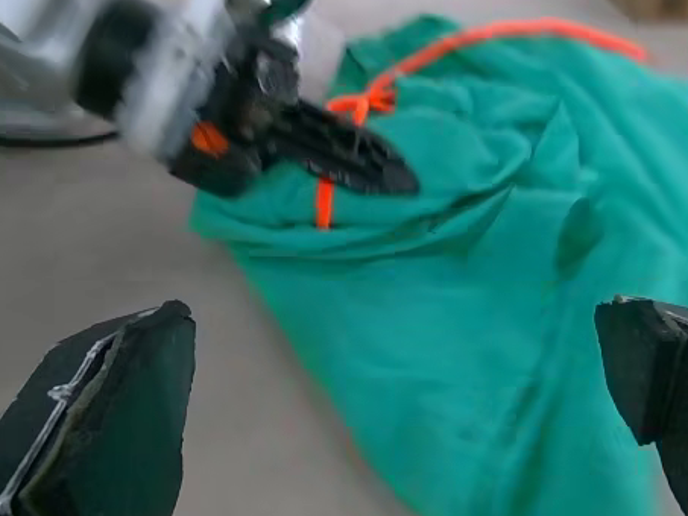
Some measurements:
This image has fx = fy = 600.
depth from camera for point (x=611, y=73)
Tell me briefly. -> The depth is 32.9cm.
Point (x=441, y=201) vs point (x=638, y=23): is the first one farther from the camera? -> no
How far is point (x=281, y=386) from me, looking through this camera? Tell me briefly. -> 21.5cm.
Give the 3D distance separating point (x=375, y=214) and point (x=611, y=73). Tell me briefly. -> They're about 17.7cm apart.
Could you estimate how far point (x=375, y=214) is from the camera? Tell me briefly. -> Point (x=375, y=214) sits about 25.3cm away.
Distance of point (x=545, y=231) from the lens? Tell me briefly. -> Depth: 23.8cm.
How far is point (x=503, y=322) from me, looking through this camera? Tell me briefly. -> I'd say 22.1cm.
